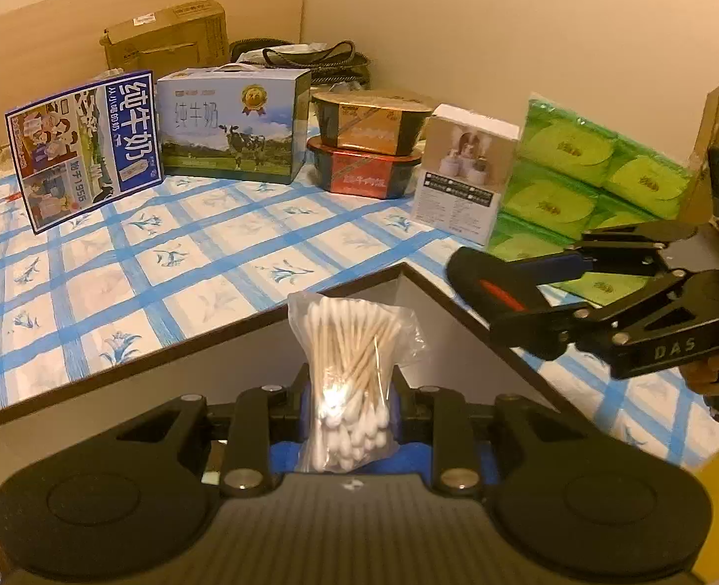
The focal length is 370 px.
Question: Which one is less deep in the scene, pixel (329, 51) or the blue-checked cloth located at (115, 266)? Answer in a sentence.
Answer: Between pixel (329, 51) and the blue-checked cloth located at (115, 266), the one that comes first in depth is the blue-checked cloth located at (115, 266).

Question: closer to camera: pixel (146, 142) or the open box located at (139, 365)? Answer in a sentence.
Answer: Of the open box located at (139, 365) and pixel (146, 142), the one nearer the lens is the open box located at (139, 365).

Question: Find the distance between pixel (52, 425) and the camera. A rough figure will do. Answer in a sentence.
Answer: Pixel (52, 425) lies at roughly 0.16 metres from the camera.

